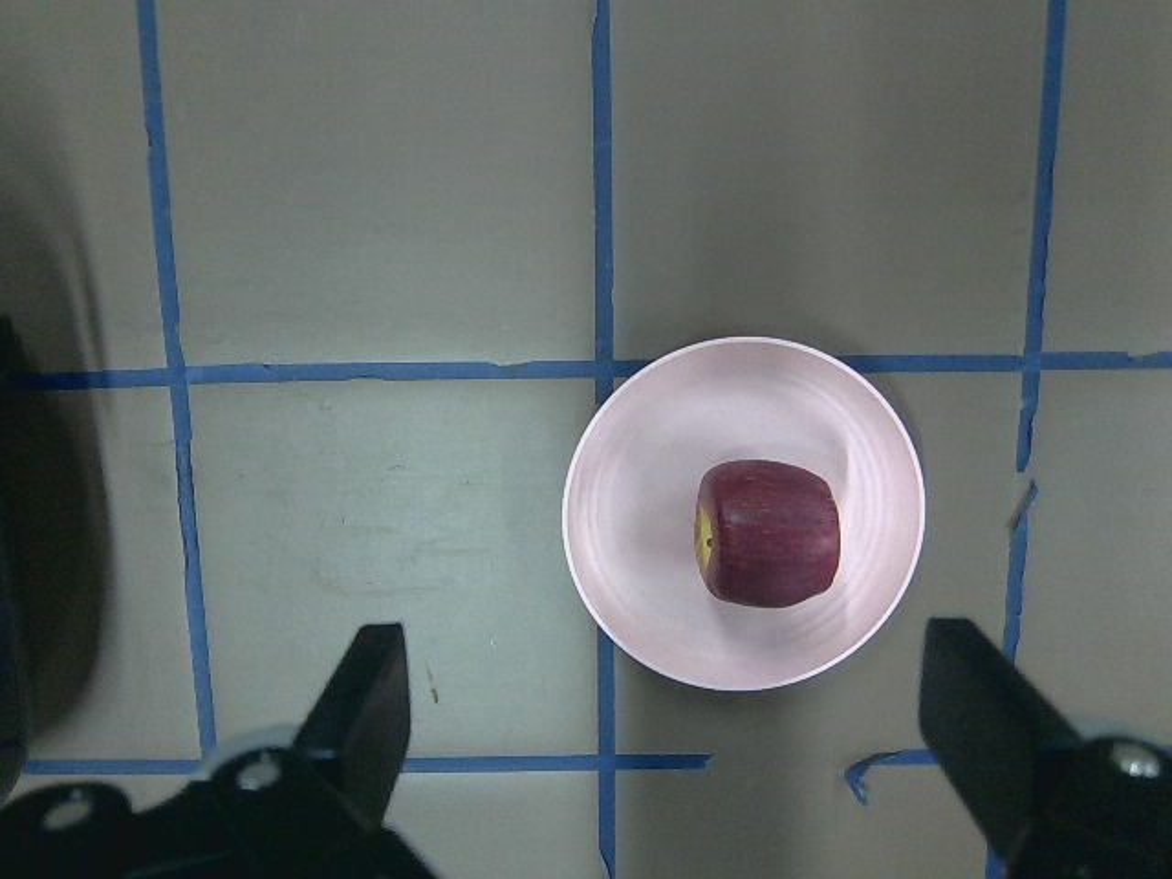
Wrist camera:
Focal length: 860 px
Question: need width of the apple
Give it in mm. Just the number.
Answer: 74

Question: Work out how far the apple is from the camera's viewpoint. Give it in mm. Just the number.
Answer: 413

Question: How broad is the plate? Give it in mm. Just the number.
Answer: 197

